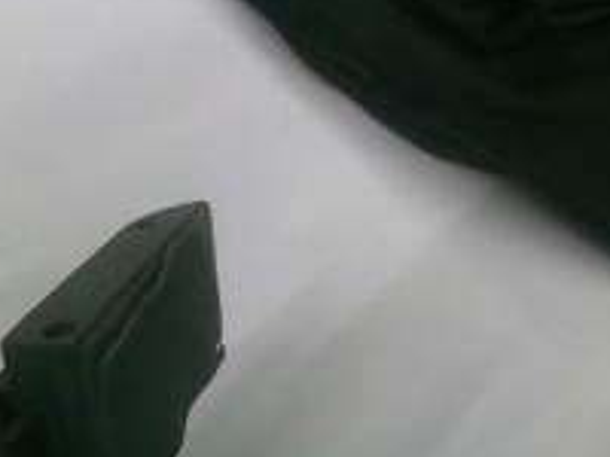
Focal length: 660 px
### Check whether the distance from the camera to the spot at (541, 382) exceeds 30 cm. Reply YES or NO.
NO

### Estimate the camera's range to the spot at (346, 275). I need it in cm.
The spot at (346, 275) has a depth from the camera of 14.0 cm.

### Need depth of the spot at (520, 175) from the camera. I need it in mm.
The range from the camera to the spot at (520, 175) is 148 mm.

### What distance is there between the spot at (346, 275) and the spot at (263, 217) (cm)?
Measured point to point, the spot at (346, 275) and the spot at (263, 217) are 2.2 cm apart.

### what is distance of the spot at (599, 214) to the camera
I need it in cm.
The range from the camera to the spot at (599, 214) is 14.6 cm.

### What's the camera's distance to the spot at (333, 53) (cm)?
From where the picture was taken, the spot at (333, 53) is about 16.4 cm away.

